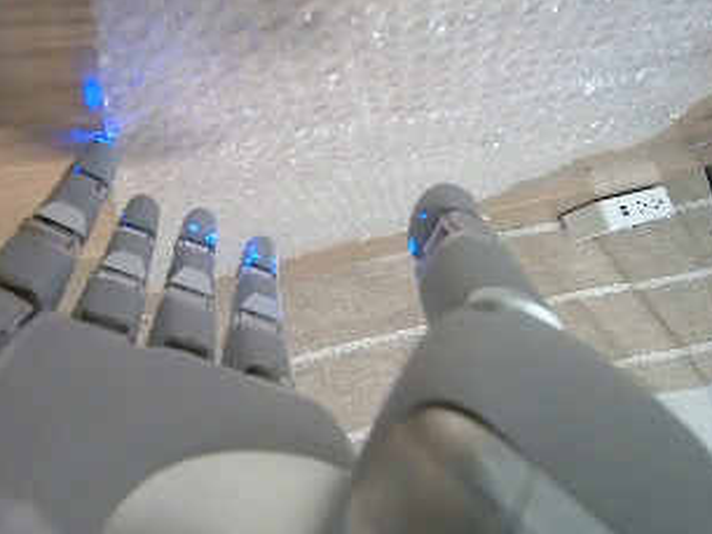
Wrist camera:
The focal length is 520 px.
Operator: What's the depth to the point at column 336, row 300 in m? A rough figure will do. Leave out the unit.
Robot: 0.77
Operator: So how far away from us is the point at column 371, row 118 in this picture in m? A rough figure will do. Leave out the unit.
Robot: 0.24
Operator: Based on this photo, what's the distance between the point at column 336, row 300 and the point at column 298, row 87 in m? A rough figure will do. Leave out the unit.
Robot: 0.60
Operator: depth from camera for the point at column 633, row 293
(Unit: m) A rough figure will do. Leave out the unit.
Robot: 1.01
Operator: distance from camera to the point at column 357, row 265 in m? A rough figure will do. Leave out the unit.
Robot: 0.79
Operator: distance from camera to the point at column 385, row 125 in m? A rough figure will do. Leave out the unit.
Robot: 0.25
